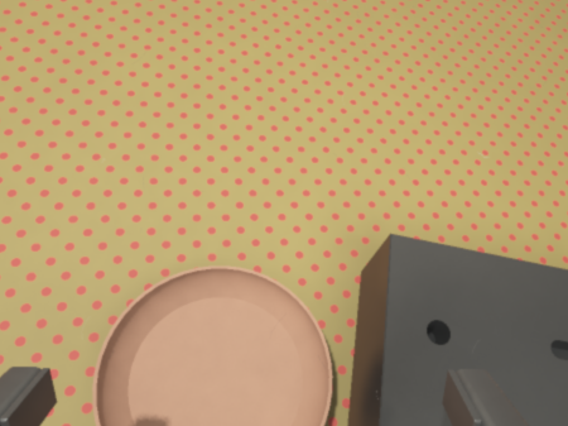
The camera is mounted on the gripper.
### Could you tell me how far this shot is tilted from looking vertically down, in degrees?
30 deg.

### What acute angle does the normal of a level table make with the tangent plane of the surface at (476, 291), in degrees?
90 deg.

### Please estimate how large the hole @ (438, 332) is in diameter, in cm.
1.0 centimeters.

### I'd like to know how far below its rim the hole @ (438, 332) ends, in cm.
1.4 centimeters.

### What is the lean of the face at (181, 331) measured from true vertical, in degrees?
90 deg.

